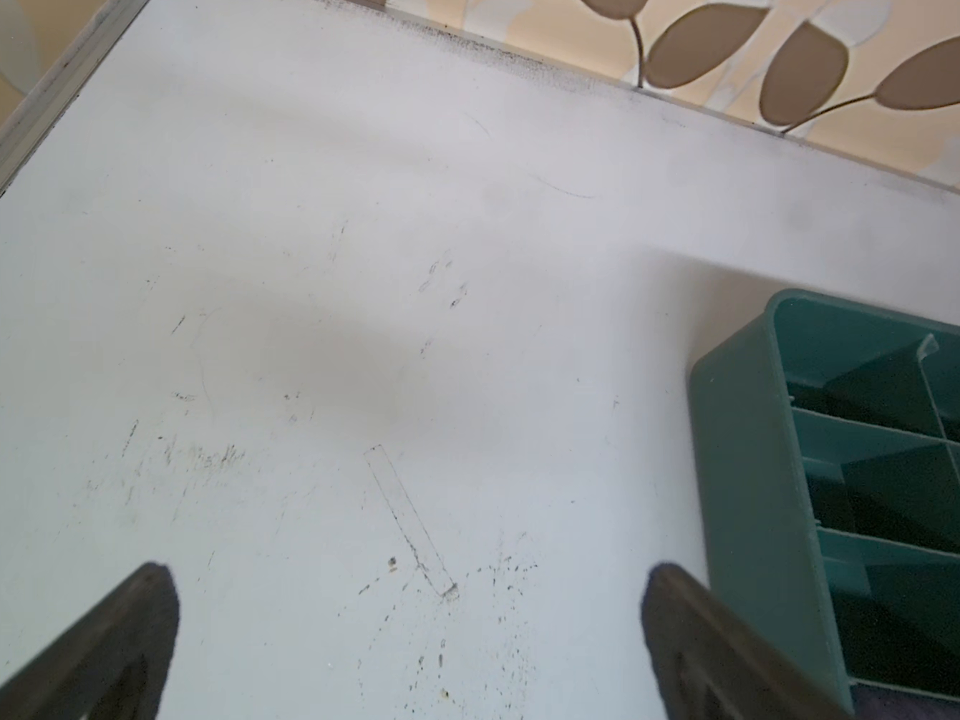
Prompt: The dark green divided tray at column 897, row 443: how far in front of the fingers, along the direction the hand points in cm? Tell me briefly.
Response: About 16 cm, forward only.

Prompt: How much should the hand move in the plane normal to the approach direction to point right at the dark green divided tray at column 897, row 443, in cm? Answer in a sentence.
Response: It's 29 cm to the right and 10 cm down.

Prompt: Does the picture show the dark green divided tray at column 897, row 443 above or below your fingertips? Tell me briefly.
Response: The dark green divided tray at column 897, row 443 appears above the fingertips in the picture.

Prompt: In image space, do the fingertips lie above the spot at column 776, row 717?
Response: Yes.

